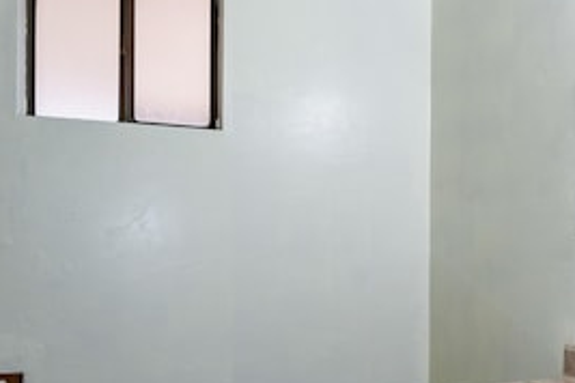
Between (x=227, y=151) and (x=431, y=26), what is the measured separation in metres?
0.97

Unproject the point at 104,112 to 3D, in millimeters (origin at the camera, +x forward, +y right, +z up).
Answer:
(2474, -612, 270)

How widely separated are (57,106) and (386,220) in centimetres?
122

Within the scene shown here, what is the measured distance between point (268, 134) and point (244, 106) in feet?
0.42

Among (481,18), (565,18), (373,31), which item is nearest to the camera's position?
(565,18)

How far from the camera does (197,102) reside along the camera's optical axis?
2531 mm

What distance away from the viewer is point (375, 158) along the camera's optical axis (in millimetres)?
2472

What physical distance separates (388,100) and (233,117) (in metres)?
0.60

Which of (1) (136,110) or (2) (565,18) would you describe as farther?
(1) (136,110)

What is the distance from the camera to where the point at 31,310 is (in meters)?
2.23

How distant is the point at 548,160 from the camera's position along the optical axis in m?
1.66

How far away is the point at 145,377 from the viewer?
227 centimetres

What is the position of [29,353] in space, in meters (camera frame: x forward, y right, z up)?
(2.22, -0.79, -0.53)

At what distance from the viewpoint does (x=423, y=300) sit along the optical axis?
2455 mm

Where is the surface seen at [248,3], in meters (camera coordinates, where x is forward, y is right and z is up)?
(2.40, -0.11, 0.67)

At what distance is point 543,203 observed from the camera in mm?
1672

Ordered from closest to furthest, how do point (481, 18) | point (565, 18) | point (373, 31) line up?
point (565, 18)
point (481, 18)
point (373, 31)

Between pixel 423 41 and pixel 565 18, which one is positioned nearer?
pixel 565 18

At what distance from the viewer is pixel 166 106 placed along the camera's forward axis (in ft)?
8.28

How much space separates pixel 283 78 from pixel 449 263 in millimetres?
927

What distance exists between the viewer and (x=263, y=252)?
2.37 m

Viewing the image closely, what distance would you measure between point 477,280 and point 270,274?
76cm

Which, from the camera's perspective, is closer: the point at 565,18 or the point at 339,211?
the point at 565,18
